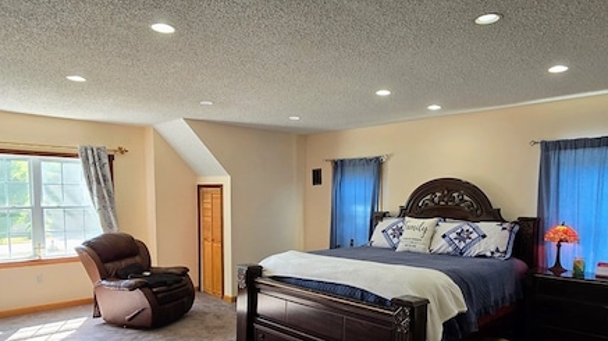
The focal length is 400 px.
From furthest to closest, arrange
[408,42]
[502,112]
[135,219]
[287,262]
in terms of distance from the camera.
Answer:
[135,219], [502,112], [287,262], [408,42]

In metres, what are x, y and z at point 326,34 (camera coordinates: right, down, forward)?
(0.11, -0.74, 2.29)

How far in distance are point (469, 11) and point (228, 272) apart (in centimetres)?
422

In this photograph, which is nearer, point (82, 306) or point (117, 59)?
point (117, 59)

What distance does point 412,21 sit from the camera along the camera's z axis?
2164 mm

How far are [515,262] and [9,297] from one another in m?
5.44

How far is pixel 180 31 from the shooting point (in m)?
2.19

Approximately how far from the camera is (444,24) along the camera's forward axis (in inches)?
87.2

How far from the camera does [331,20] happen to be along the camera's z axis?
211 cm

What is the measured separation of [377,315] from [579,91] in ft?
8.76

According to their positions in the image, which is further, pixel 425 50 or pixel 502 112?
pixel 502 112

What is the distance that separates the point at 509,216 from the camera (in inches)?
175

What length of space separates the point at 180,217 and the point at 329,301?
127 inches

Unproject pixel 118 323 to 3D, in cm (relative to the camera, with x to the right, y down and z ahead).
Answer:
(-198, 164, 407)

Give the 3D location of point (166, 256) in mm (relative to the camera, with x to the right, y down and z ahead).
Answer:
(-1936, 1210, 5439)

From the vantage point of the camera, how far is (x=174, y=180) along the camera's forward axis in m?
5.57

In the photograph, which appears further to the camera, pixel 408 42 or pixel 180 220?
pixel 180 220

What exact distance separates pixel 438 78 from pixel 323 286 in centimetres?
184

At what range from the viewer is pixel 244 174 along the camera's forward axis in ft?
18.0

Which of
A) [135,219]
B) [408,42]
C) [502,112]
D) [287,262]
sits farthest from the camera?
[135,219]

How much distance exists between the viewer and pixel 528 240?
4193mm

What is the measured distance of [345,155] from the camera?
590 cm

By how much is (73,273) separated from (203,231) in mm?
1774
